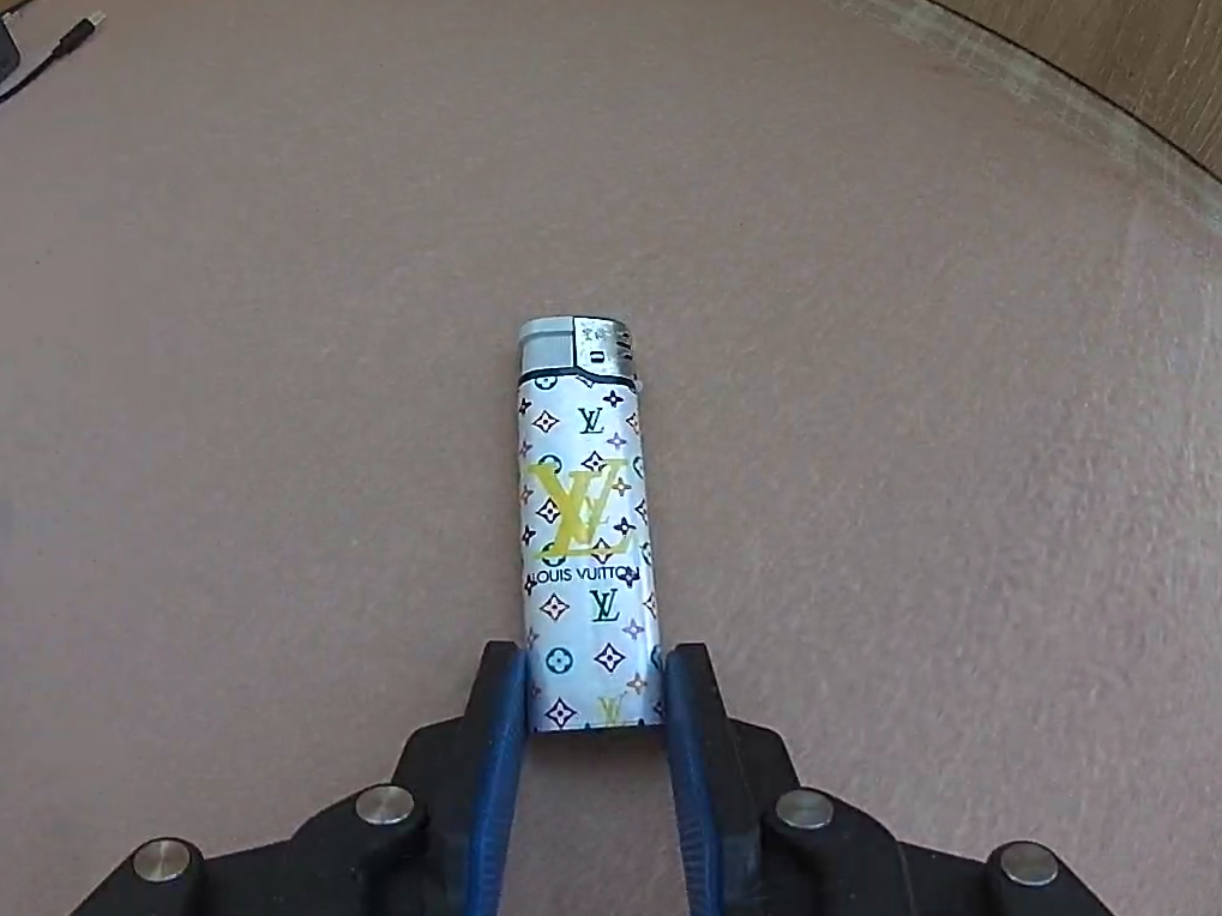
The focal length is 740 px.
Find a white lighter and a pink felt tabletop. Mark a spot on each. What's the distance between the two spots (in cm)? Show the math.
White lighter: at (587, 522), depth ≈ 12.8 cm
Pink felt tabletop: at (950, 366), depth ≈ 15.8 cm
Difference across the image ≈ 9.1 cm
Depth difference = 15.8 − 12.8 = 3.0 cm
Distance = √(difference across the image² + depth difference²) = √(9.1² + 3.0²) = 9.6 cm
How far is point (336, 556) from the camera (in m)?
0.14
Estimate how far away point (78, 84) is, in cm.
22.6
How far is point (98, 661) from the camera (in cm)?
12.7
